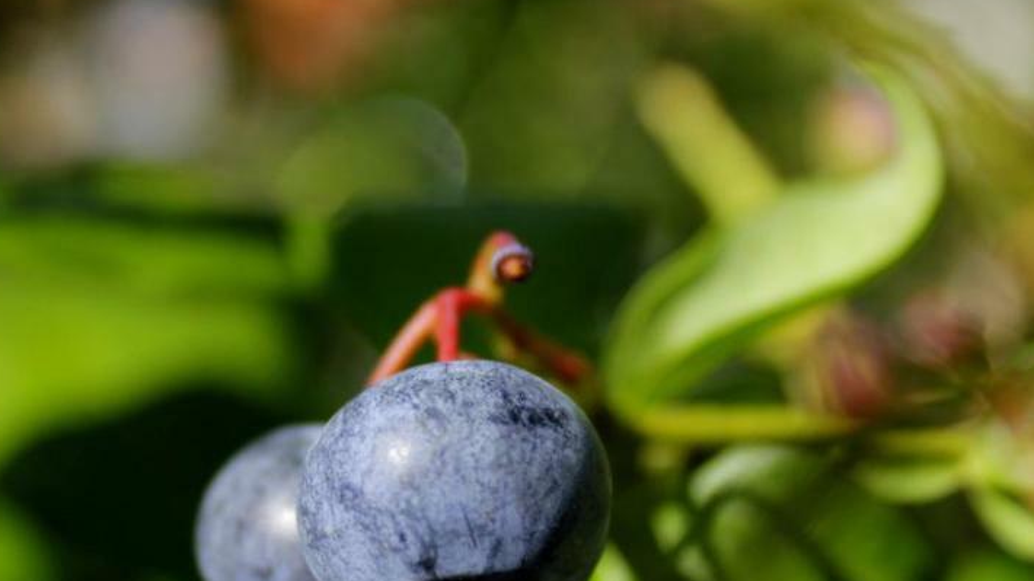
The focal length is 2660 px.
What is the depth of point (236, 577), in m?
0.11
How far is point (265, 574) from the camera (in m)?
0.11
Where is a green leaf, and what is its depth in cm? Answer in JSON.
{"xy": [54, 354], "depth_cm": 15.6}
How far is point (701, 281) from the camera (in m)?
0.12
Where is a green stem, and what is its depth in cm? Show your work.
Position in the image: (704, 141)
Edges: (651, 73), (753, 207)
Apparent size = √((753 - 651)² + (207 - 73)²) = 168 px
True size ≈ 1.0 cm
Distance from the camera = focal length · true size / apparent size = 2660 · 1.0 / 168 = 15.8 cm
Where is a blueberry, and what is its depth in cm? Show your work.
Position in the image: (456, 503)
Edges: (303, 532), (609, 472)
Apparent size = √((609 - 303)² + (532 - 472)²) = 312 px
True size ≈ 1.2 cm
Distance from the camera = focal length · true size / apparent size = 2660 · 1.2 / 312 = 10.2 cm
